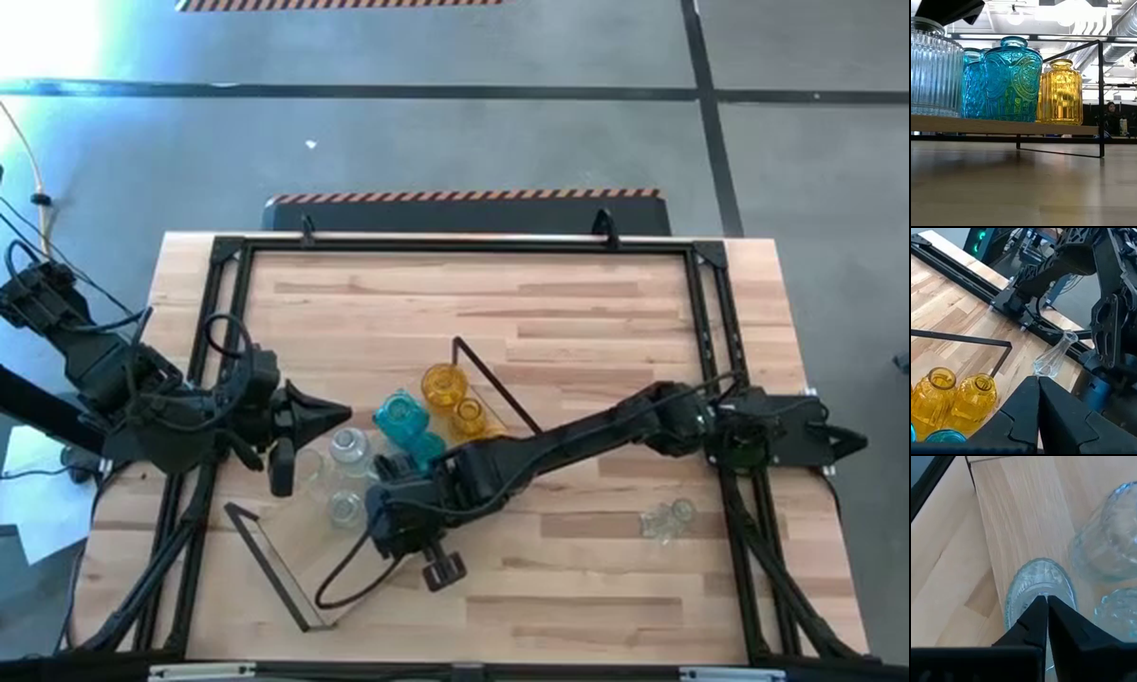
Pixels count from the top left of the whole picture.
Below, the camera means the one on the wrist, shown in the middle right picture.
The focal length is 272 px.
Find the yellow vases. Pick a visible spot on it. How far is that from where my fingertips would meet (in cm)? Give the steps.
Where the fingertips would meet: at (1040, 389), depth ≈ 11.0 cm
Yellow vases: at (927, 397), depth ≈ 34.1 cm
Ahead = object depth - fingertip depth = 34.1 - 11.0 = 23.1 cm
Right of the fingertips ≈ -12.1 cm
Down from the fingertips ≈ 5.2 cm
Total distance = √(ahead² + right² + down²) = √(23.1² + (-12.1)² + 5.2²) = 26.6 cm
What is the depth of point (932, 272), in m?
0.77
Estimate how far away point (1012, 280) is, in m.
0.86
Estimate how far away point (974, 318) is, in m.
0.71
